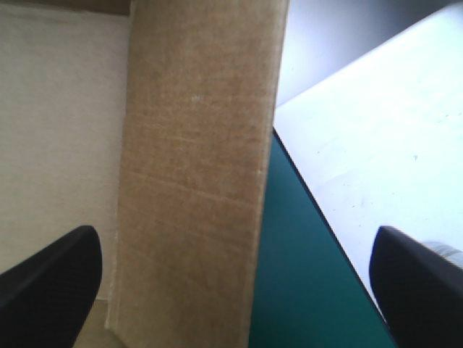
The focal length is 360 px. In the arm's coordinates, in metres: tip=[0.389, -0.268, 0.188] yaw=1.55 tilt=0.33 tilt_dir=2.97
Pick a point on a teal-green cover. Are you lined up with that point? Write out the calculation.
Teal-green cover: at (312, 302)
Spot straight below the gripper: (223, 198)
Error right in the picture ≈ 0.064 m
Error up in the picture ≈ -0.072 m
Picture right, in the arm's axes = (cos(yaw), sin(yaw)) = (cos(1.55), sin(1.55)) = (0.021, 1.000)
Picture up, in the arm's axes = (-sin(yaw), cos(yaw)) = (-1.000, 0.021)
Move = error right × picture right + error up × picture up = 0.064 × (0.021, 1.000) + (-0.072) × (-1.000, 0.021) = (0.073, 0.062) m
Goal = tip + move = (0.389, -0.268) + (0.073, 0.062) = (0.462, -0.206) m
Distance to move = √(0.073² + 0.062²) = 0.096 m
Lined up (within 0.02 m)? 0.096 ≥ 0.02, so no
